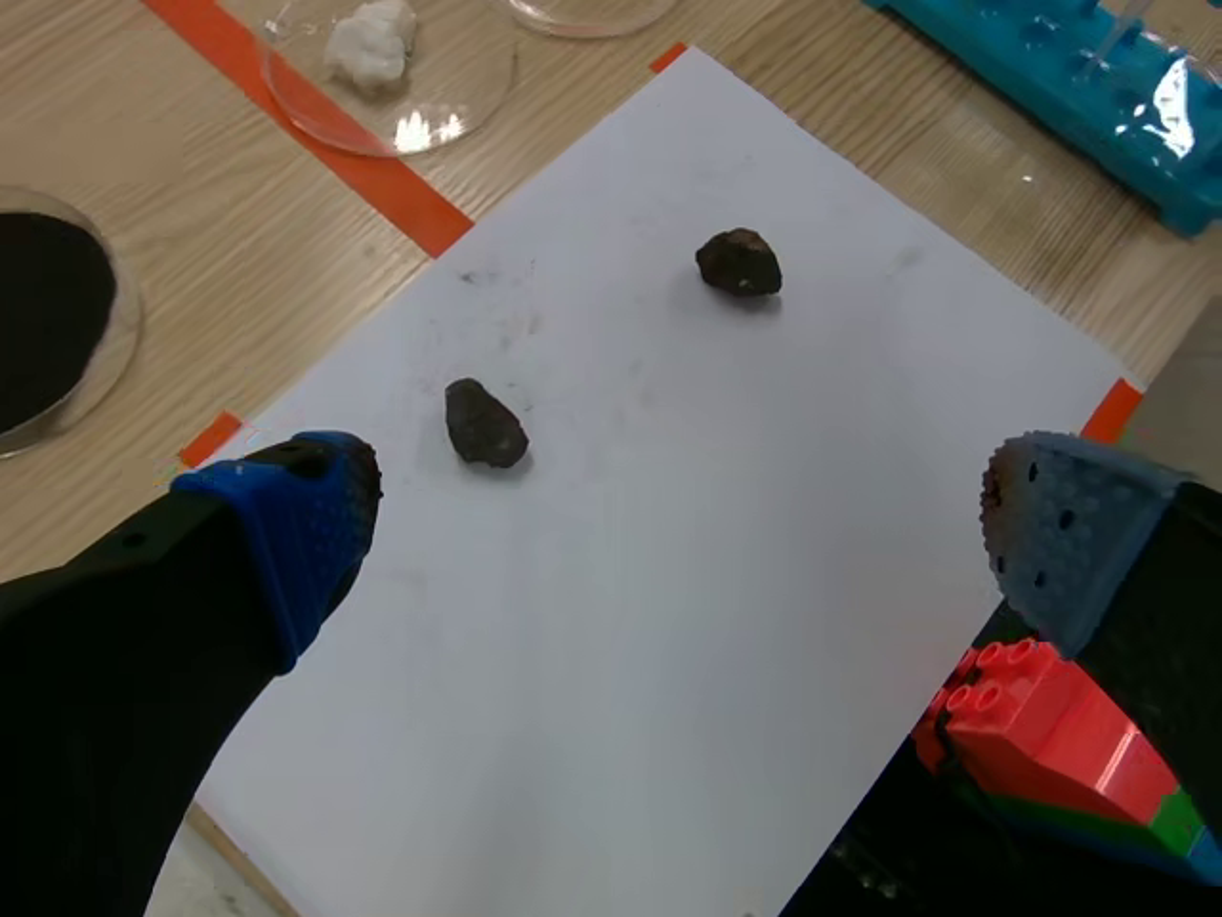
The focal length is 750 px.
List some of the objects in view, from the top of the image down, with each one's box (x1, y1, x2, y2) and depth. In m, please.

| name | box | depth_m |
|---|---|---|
| glass petri dish | [260, 0, 517, 157] | 0.278 |
| blue toy brick | [865, 0, 1222, 237] | 0.279 |
| white cotton ball | [325, 0, 416, 92] | 0.261 |
| white paper sheet | [202, 52, 1121, 917] | 0.238 |
| glass petri dish | [0, 187, 141, 458] | 0.231 |
| black powder | [0, 212, 116, 434] | 0.234 |
| dark rock | [697, 227, 783, 298] | 0.243 |
| dark rock | [445, 378, 529, 468] | 0.219 |
| blue toy brick | [981, 434, 1188, 659] | 0.093 |

